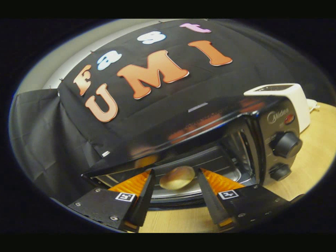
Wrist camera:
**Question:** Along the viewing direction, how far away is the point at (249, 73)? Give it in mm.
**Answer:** 524 millimetres

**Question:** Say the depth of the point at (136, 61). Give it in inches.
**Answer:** 23.2 inches

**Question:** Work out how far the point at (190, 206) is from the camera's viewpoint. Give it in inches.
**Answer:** 5.7 inches

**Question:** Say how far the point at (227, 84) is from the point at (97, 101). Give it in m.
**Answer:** 0.873 metres

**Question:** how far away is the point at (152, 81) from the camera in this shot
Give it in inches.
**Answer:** 24.7 inches

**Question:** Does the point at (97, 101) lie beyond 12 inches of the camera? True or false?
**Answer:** true

